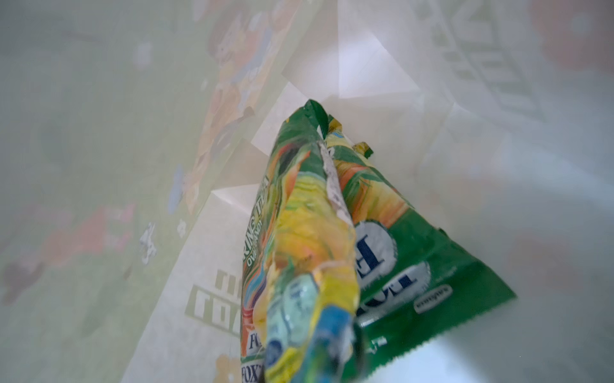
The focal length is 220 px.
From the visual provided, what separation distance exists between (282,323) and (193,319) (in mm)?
117

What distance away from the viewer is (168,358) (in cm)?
12.7

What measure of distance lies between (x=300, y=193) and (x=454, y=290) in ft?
0.336

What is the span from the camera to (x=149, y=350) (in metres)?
0.124

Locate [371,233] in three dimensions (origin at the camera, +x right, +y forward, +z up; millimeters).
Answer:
(47, 132, -16)

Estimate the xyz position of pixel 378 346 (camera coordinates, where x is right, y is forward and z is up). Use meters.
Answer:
(0.050, 0.128, -0.078)

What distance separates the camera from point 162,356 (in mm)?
125

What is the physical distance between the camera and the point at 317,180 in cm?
8.5

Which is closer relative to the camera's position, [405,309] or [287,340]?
[287,340]

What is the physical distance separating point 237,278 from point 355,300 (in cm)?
15.2

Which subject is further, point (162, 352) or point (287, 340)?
point (162, 352)

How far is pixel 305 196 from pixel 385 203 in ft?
0.249

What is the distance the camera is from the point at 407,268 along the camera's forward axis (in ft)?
0.398

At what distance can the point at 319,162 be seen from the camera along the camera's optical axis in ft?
0.304

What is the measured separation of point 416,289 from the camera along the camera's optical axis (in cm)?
12.2

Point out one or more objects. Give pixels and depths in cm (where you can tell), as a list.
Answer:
- yellow packet (309, 232)
- green packet (408, 265): 12.1 cm

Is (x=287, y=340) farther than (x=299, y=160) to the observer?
No

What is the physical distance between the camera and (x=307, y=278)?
6.4 cm
